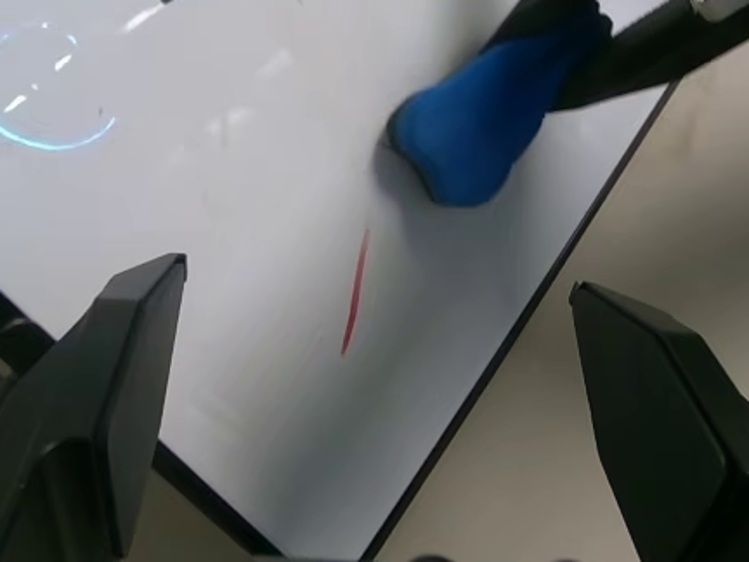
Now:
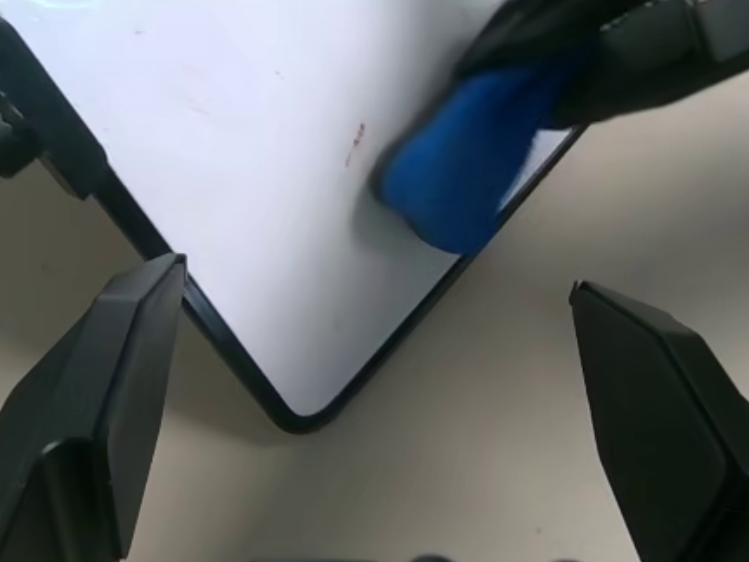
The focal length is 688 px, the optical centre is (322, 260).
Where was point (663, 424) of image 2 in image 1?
on the gripper
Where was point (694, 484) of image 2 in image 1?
on the gripper
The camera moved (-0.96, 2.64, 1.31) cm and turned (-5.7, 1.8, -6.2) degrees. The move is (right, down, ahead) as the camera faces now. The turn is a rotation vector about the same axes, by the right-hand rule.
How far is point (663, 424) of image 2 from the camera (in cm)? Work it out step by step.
In image 1: it moves with the camera, so can't triangulate
Depth ≈ 9.2 cm
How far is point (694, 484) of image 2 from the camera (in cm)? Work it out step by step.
In image 1: it moves with the camera, so can't triangulate
Depth ≈ 8.3 cm
